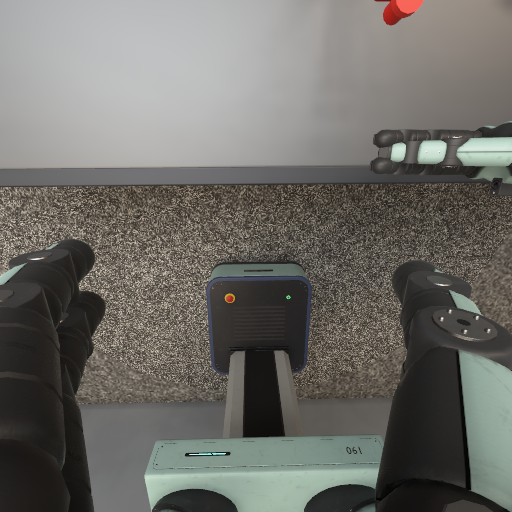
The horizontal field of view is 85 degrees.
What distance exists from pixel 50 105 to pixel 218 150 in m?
0.34

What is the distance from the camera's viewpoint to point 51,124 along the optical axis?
556mm

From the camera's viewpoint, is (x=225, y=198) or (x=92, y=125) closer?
(x=92, y=125)

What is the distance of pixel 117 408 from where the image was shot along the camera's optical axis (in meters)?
1.76

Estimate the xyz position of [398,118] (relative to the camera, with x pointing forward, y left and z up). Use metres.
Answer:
(0.566, -0.291, 0.281)

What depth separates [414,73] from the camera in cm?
54.1

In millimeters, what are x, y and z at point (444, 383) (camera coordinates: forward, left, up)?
(66, -45, -30)

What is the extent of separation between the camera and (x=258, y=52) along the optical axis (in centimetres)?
52.4

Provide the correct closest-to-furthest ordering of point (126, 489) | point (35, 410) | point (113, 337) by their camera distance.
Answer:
1. point (35, 410)
2. point (126, 489)
3. point (113, 337)

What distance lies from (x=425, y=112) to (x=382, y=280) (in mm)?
1134

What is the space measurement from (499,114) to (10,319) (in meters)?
0.81

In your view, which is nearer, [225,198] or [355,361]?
[225,198]

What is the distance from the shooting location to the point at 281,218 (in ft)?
4.66

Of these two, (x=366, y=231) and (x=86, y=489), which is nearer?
(x=86, y=489)

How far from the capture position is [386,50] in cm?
52.7

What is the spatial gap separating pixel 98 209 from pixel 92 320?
1.46 m

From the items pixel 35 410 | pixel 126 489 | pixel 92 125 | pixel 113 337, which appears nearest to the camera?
pixel 35 410

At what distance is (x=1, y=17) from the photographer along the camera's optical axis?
1.632ft

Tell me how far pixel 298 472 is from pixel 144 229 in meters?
1.23

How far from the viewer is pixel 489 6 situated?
50.8 cm

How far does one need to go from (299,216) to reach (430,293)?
1.33 meters

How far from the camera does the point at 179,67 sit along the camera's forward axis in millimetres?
529

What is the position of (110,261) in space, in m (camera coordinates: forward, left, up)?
(1.477, 0.776, -0.029)
